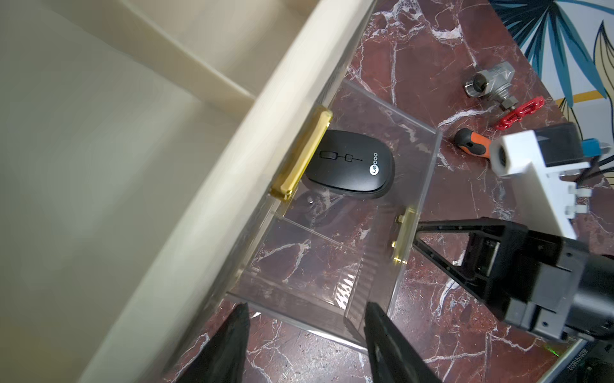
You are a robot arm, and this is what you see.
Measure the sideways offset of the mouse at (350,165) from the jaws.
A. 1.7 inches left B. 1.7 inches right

B. 1.7 inches right

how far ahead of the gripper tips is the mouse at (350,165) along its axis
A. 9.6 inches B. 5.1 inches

B. 5.1 inches

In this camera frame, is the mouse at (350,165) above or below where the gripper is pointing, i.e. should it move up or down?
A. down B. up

B. up

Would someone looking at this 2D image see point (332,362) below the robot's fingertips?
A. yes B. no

A. yes

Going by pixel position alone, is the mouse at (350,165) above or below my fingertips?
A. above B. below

A. above

